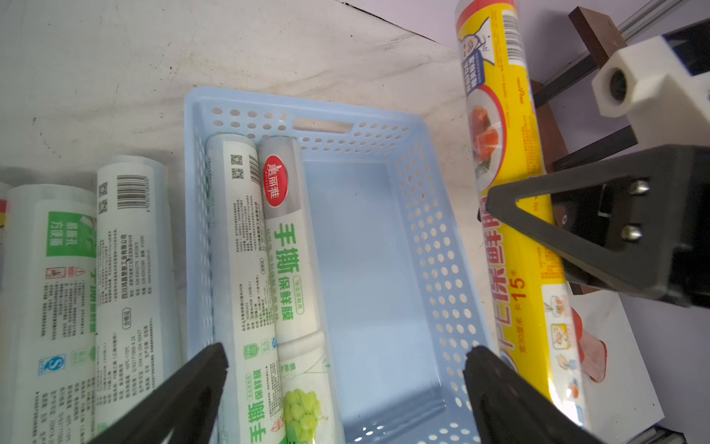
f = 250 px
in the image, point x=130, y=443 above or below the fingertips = below
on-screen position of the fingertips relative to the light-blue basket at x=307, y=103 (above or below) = below
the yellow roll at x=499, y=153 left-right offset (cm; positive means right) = +10.1
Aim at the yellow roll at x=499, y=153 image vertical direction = up
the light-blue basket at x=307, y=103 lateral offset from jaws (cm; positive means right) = -4.1
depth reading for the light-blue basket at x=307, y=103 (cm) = 24.1
